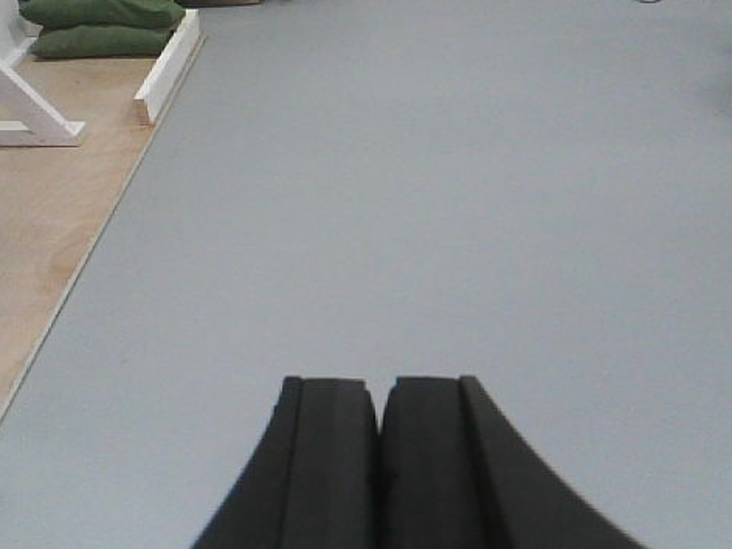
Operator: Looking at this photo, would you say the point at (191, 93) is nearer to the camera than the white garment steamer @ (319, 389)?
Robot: not visible
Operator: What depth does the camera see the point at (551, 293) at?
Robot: 150 centimeters
